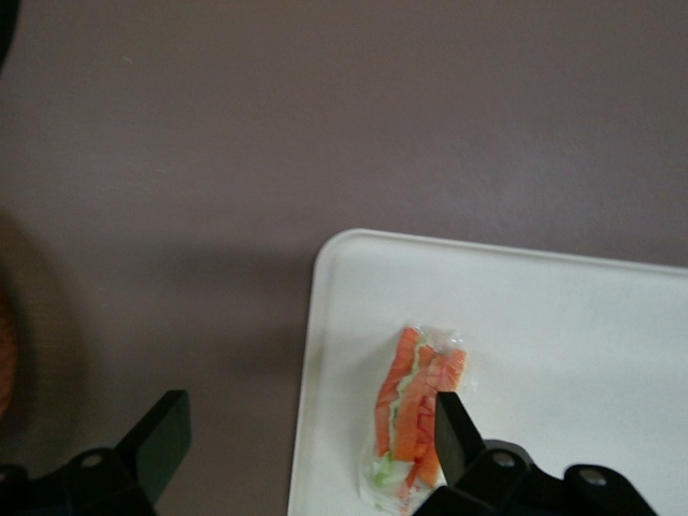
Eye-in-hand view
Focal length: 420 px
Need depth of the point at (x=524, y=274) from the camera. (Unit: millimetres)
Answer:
310 mm
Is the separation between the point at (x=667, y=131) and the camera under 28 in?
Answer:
Yes
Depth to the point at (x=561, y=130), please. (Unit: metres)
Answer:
0.301 m
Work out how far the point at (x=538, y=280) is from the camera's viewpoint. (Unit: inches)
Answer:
12.2 in
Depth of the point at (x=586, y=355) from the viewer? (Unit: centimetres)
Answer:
31.1 cm
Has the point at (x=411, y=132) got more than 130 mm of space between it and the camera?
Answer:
Yes
